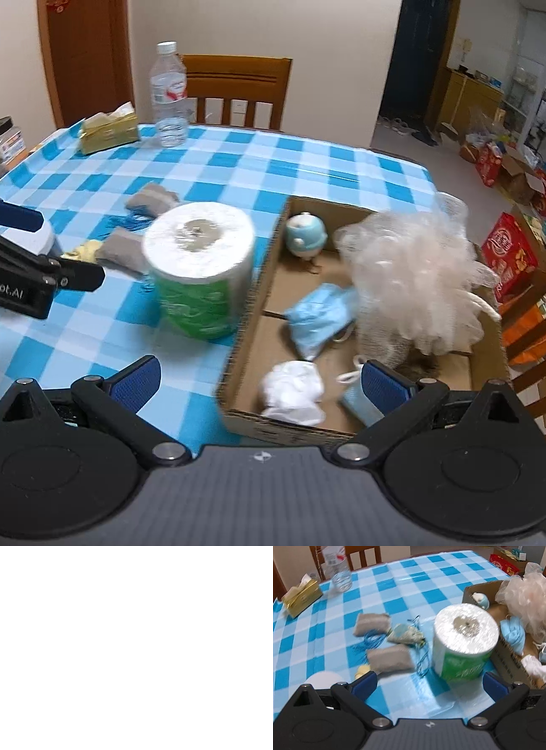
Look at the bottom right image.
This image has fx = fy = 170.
Q1. Quick one: is the tasselled sachet near 405,634 under 0.1 meters wide?
A1. yes

Q2. How much is the width of the toilet paper roll near 464,640 (m)?
A2. 0.091 meters

Q3. Which has the larger depth value, the tasselled sachet near 405,634 or the gold tissue pack near 302,597?
A3. the gold tissue pack

